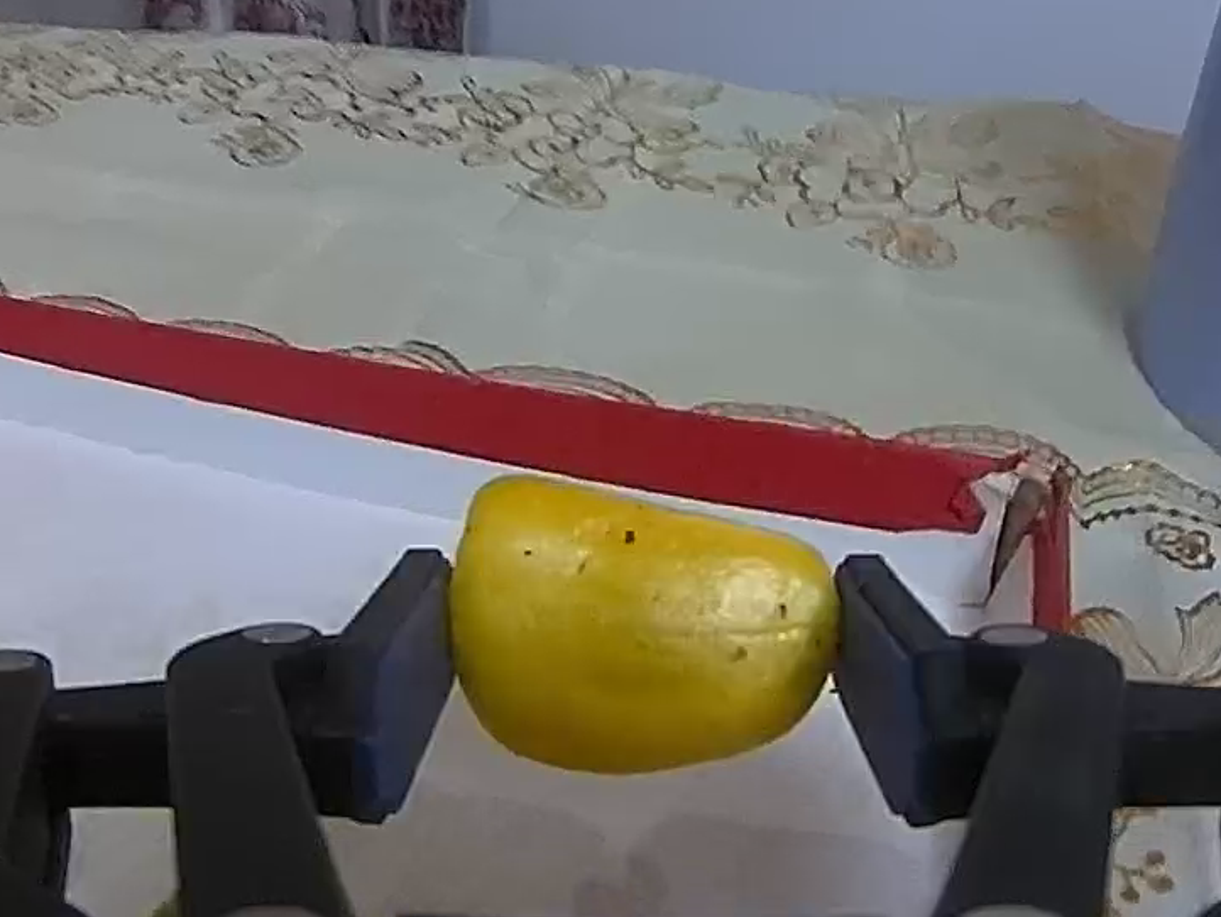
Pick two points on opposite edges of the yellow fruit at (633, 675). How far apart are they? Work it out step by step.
True span ≈ 2.9 cm
Opposite edges: (617, 773), (661, 506)
Span in the image = sqrt((661 - 617)^2 + (773 - 506)^2) = 271 px
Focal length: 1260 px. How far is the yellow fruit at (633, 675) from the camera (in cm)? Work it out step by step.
Distance = focal length * true span / span in the image = 1260 * 2.9 / 271 = 13.5 cm
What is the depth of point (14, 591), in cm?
24.1
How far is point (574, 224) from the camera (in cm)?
41.5
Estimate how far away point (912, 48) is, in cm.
110.7
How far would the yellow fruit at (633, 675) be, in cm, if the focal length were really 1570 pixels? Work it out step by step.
Distance = focal length * true span / span in the image = 1570 * 2.9 / 271 = 16.8 cm
